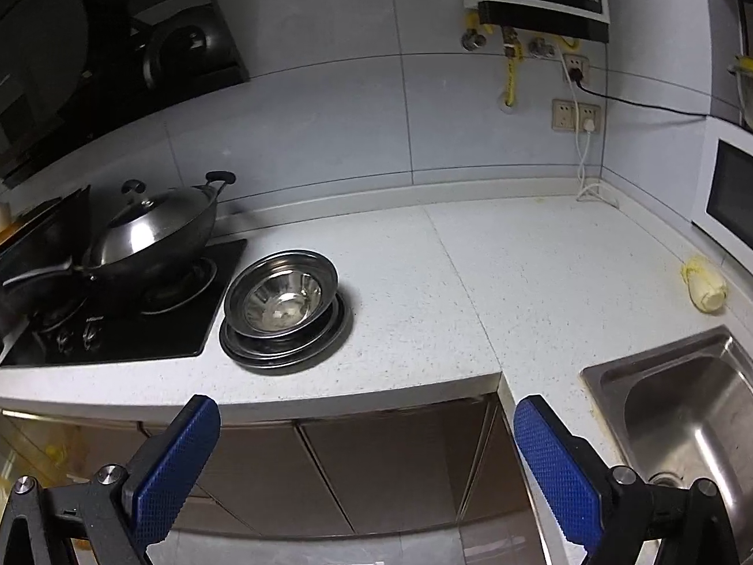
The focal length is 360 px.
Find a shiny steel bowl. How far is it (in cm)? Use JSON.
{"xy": [285, 290], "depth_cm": 54.8}
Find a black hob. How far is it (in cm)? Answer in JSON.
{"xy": [164, 324], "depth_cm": 57.5}
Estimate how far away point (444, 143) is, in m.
0.77
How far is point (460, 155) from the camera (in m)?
0.79
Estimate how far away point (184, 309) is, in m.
0.60
